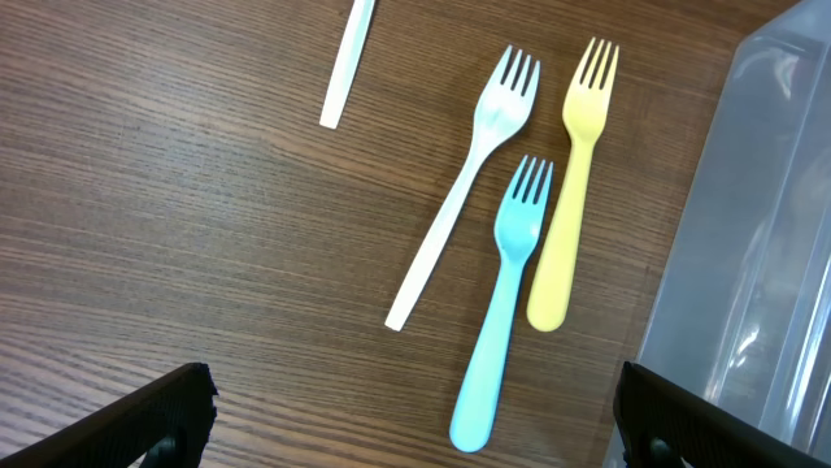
Based on the image, should the gripper go right or left to line up with the blue fork located at (521, 215)? -> right
Is the gripper located right or left of the white fork located at (507, 99) in the camera view? -> left
Does the pale-yellow plastic fork located at (590, 90) need to be pushed right or left to be horizontally centred in the photo? -> left
Picture-wise, is the blue fork located at (521, 215) up or down from the pale-yellow plastic fork located at (590, 90)? -> down
In the picture, does the path from the blue fork located at (521, 215) to the white fork located at (507, 99) go down or up? -> up
